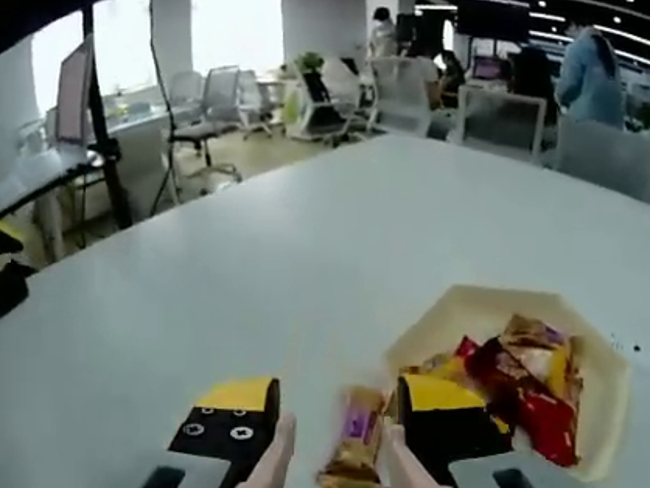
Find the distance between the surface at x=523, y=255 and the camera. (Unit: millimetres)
roughly 385 mm

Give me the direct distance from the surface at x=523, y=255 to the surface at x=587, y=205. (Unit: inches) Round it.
roughly 12 in

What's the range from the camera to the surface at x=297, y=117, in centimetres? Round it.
roughly 367 cm

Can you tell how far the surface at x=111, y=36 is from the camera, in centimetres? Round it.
roughly 300 cm

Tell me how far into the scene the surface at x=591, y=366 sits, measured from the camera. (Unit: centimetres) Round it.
roughly 21 cm

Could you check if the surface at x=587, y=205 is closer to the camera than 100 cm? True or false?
true

